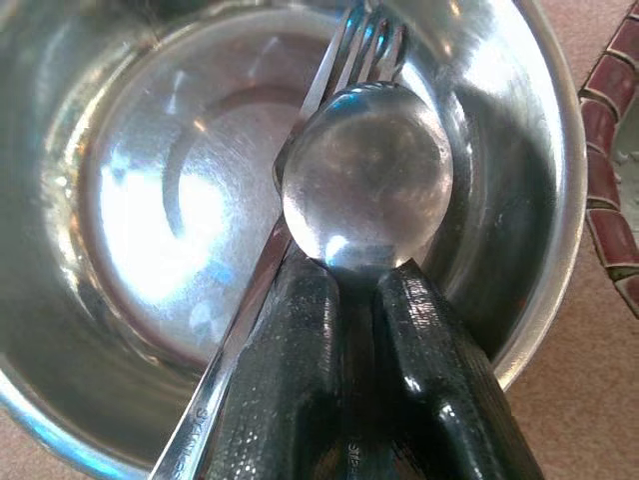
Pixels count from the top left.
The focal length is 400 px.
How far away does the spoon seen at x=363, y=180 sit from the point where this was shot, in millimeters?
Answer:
That's 79 millimeters.
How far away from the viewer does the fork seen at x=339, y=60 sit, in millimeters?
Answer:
126 millimeters, roughly.
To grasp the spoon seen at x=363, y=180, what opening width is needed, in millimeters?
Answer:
Somewhere near 34 millimeters.
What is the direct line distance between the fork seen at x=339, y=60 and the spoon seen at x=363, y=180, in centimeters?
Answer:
Around 6 centimeters.
